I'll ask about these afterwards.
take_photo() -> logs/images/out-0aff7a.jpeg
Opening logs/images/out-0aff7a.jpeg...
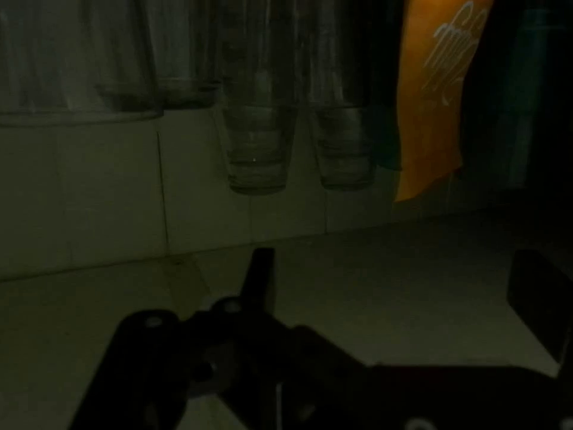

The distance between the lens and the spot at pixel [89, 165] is 380 millimetres.
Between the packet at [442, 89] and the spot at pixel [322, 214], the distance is 206 millimetres.
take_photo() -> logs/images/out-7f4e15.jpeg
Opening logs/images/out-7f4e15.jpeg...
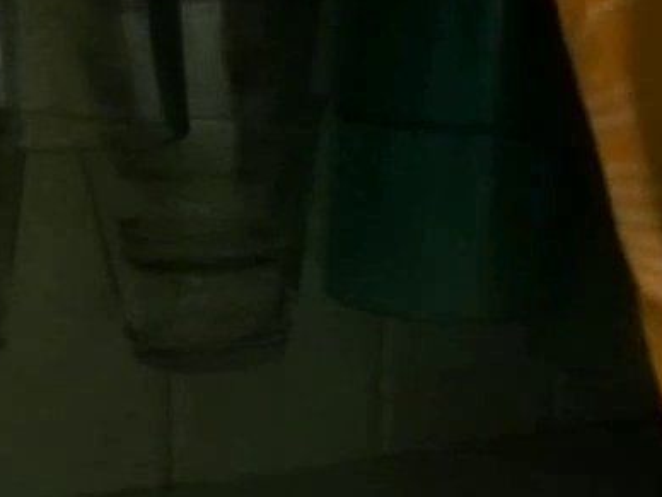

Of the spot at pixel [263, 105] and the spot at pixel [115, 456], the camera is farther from the spot at pixel [115, 456].
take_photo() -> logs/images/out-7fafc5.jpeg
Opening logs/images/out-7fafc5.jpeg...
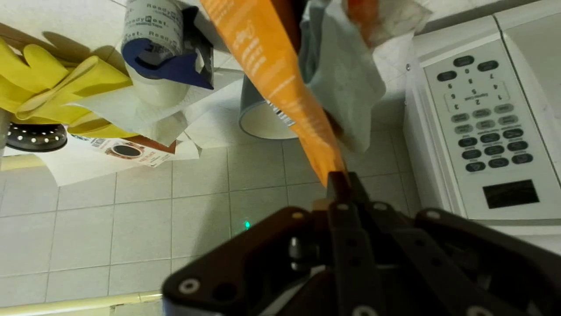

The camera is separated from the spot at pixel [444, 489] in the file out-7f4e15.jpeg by 461 millimetres.
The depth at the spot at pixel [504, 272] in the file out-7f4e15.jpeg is 354 millimetres.
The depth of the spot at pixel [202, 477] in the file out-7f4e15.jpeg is 459 millimetres.
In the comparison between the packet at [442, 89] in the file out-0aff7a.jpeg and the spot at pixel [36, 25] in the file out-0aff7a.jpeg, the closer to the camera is the spot at pixel [36, 25] in the file out-0aff7a.jpeg.
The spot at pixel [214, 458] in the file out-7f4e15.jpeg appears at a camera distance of 459 millimetres.
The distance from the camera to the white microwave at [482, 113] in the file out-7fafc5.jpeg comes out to 294 millimetres.
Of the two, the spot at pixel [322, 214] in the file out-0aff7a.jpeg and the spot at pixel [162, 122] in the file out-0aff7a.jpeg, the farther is the spot at pixel [322, 214] in the file out-0aff7a.jpeg.
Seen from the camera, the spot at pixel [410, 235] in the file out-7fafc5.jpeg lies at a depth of 101 millimetres.
